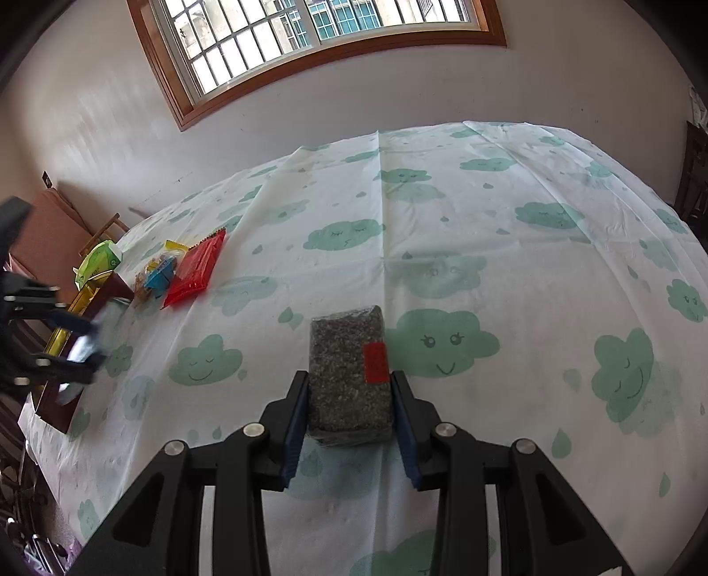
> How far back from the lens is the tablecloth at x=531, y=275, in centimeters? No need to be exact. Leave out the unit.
15
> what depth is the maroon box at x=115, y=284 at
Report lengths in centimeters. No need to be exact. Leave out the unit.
27
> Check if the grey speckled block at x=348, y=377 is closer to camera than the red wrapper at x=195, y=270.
yes
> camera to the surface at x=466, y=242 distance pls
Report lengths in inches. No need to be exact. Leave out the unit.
7
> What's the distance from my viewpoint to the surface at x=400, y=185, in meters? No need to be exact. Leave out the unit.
0.26
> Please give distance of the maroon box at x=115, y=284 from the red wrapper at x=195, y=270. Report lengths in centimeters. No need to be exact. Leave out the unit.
16
